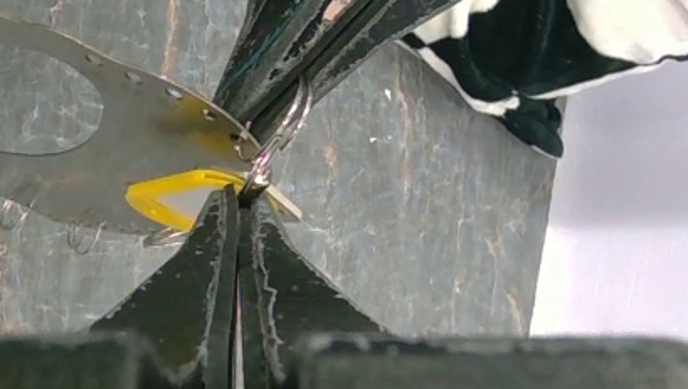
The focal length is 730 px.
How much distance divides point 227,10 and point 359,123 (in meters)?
0.161

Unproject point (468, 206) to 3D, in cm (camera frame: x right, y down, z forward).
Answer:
(11.9, 1.0, 74.1)

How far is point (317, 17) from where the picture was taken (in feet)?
0.478

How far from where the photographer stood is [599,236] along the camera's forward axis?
857 millimetres

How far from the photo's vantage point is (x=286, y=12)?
15.6 cm

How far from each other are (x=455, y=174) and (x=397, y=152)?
9.2cm

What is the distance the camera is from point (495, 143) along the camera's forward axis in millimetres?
783

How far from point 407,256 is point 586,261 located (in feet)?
0.933

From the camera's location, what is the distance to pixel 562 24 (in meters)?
0.576

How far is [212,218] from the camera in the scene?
122mm

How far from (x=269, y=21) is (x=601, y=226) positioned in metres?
0.763

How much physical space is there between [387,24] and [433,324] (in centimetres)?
56.6

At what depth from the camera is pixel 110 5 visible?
42.6 centimetres

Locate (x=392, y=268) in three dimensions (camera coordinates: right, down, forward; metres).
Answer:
(0.039, 0.062, 0.644)

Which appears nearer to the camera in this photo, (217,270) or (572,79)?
(217,270)

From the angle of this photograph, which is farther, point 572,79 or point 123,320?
point 572,79

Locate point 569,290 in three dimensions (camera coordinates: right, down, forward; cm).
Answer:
(24.3, 10.3, 85.2)

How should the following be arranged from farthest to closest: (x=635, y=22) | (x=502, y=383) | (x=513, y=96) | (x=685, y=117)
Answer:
(x=685, y=117) > (x=513, y=96) > (x=635, y=22) > (x=502, y=383)

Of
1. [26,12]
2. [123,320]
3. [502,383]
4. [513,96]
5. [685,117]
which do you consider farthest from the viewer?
[685,117]

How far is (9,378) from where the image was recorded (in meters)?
0.031

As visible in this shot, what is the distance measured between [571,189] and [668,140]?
11.6cm

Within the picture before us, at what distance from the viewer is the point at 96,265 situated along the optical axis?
0.421 meters

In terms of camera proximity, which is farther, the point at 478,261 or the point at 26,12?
the point at 478,261
